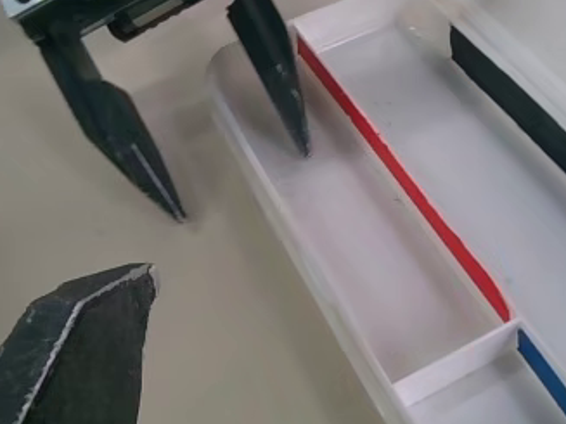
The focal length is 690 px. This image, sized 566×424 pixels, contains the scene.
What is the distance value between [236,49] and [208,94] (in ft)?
0.083

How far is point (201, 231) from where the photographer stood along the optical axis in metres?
0.226

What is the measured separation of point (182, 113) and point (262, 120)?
3.2 cm

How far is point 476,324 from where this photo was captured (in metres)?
0.185

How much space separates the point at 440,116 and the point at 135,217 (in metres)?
0.108

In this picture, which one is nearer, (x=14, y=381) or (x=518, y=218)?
(x=14, y=381)

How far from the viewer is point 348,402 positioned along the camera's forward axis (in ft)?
0.599

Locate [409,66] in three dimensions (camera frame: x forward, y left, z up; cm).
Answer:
(24.3, -4.5, 5.2)

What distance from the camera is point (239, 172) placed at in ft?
0.774

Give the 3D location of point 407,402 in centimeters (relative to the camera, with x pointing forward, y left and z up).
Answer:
(17.6, -3.2, -4.9)

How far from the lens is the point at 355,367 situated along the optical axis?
18.8 cm

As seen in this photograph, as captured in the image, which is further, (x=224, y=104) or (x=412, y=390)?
(x=224, y=104)

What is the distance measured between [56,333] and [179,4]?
180 mm

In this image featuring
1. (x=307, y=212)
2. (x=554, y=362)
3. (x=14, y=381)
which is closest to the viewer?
(x=14, y=381)

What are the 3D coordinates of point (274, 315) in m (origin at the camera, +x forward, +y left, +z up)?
(0.202, 0.002, -0.030)

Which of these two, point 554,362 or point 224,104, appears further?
point 224,104

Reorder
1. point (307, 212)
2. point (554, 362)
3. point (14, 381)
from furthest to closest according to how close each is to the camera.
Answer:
point (307, 212) > point (554, 362) > point (14, 381)

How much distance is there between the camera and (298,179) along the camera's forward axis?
22.7 centimetres

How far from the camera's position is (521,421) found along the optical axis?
0.168 meters

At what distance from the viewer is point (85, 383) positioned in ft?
0.250

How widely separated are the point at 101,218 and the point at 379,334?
106 mm

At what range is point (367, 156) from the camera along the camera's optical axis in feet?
0.742

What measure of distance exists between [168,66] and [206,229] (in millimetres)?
83
